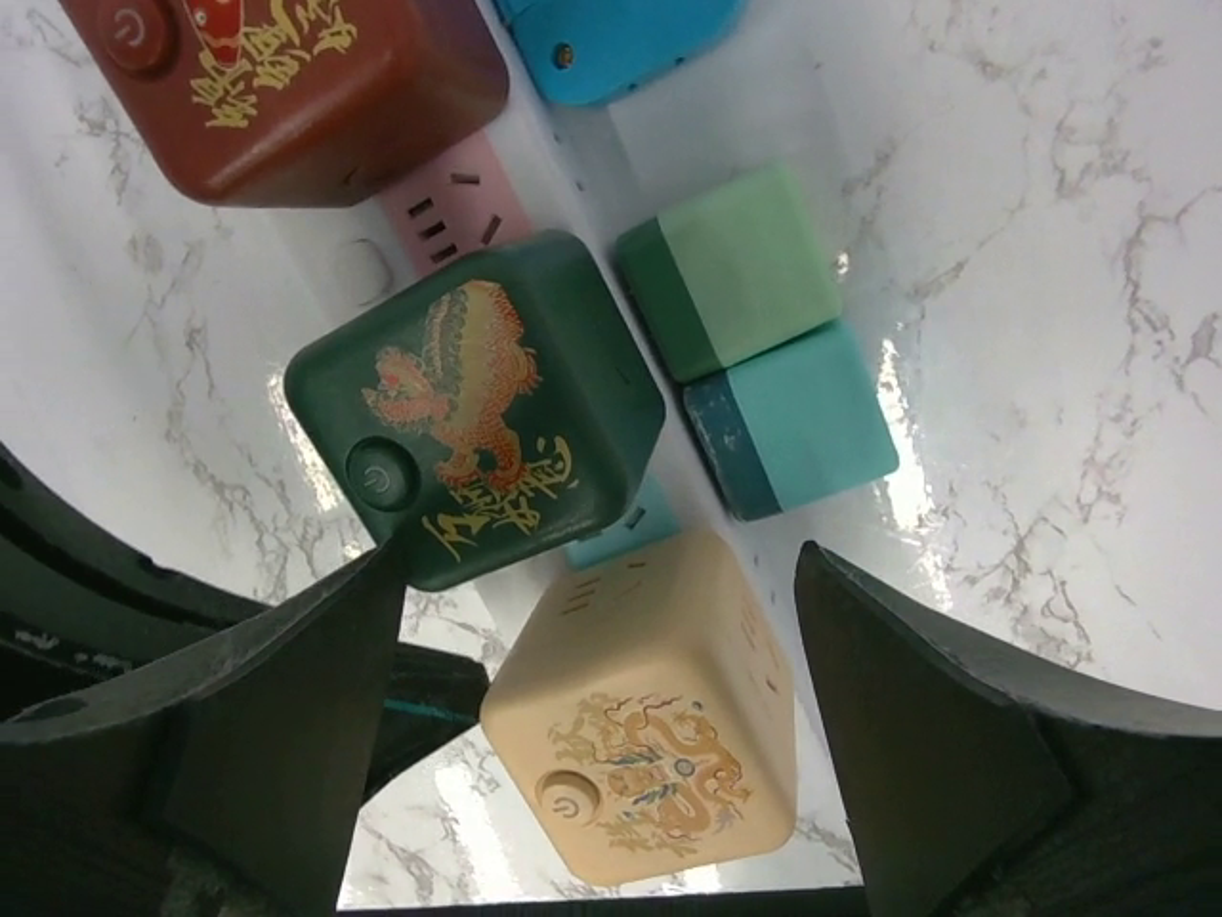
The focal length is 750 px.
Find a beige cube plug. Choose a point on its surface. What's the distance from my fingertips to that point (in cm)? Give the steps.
Where the fingertips would meet: at (597, 564), depth ≈ 14.9 cm
Beige cube plug: at (638, 711), depth ≈ 15.1 cm
Forward = object depth - fingertip depth = 15.1 - 14.9 = 0.2 cm
Right of the fingertips ≈ 0.8 cm
Down from the fingertips ≈ 3.0 cm
Distance = √(forward² + right² + down²) = √(0.2² + 0.8² + 3.0²) = 3.1 cm
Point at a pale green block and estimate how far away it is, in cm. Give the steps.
Pixel: (757, 272)
Opposite edges: (721, 188), (789, 339)
Span in the image = √((789 - 721)² + (339 - 188)²) = 166 px
Actual span ≈ 4.0 cm
Depth = focal length · actual span / span in the image = 750 · 4.0 / 166 = 18.1 cm
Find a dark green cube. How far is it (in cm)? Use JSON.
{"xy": [485, 411], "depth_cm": 13.7}
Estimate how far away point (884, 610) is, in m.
0.11
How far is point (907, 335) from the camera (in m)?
0.20
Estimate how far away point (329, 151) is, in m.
0.14
